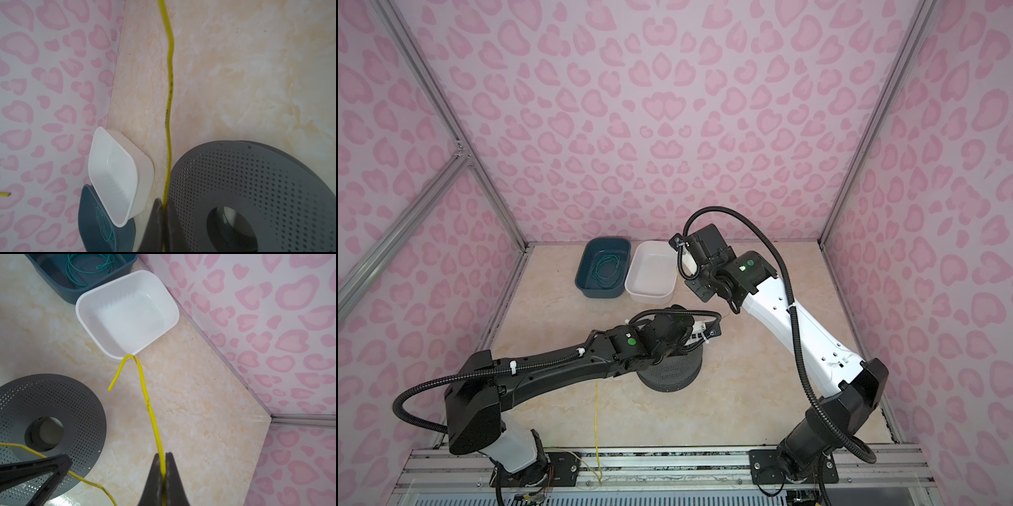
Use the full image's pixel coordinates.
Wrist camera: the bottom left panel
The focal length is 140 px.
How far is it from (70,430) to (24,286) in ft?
1.089

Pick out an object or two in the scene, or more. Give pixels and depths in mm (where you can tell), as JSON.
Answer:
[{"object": "blue bin", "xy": [49, 275]}, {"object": "white bin", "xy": [90, 330]}, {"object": "yellow cable", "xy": [149, 406]}, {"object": "coiled teal cable", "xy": [75, 273]}, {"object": "grey perforated spool", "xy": [17, 402], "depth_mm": 224}]

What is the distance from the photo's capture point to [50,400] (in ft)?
0.800

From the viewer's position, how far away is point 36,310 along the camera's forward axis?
0.313 m

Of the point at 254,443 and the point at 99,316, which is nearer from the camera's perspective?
the point at 99,316

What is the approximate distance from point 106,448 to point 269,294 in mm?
529

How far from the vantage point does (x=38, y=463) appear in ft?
0.460

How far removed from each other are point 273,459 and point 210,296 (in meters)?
0.598

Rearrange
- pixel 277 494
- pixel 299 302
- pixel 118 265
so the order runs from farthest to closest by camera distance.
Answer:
pixel 277 494
pixel 118 265
pixel 299 302

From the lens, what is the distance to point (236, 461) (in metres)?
0.483

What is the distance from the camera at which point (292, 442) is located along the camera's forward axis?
542 mm

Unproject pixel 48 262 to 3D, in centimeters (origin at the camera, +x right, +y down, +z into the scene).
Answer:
(-29.5, -27.1, 33.9)

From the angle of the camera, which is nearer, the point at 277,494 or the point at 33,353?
the point at 33,353

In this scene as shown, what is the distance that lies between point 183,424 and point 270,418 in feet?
1.351

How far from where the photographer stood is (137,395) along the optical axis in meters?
0.379

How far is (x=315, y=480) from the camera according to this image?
43.5cm

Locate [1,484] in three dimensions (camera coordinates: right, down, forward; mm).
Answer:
(-150, 88, 120)

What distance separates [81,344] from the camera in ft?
1.122
